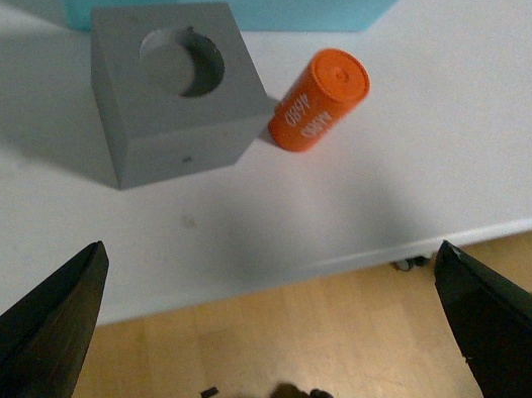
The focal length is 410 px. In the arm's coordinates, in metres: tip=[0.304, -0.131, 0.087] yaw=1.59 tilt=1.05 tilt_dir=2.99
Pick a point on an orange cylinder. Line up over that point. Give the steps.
Orange cylinder: at (333, 84)
Going straight down, the gripper lands at: (153, 326)
Gap right in the picture ≈ 0.089 m
Gap up in the picture ≈ 0.141 m
Picture right, in the arm's axes = (cos(yaw), sin(yaw)) = (cos(1.59), sin(1.59)) = (-0.019, 1.000)
Picture up, in the arm's axes = (-sin(yaw), cos(yaw)) = (-1.000, -0.019)
Move = gap right * picture right + gap up * picture up = 0.089 * (-0.019, 1.000) + 0.141 * (-1.000, -0.019) = (-0.143, 0.086) m
New position = tip + move = (0.304, -0.131) + (-0.143, 0.086) = (0.161, -0.045) m
Length of the move = sqrt((-0.143)^2 + 0.086^2) = 0.167 m
Lined up before moving (within 0.02 m)? 0.167 >= 0.02, so no
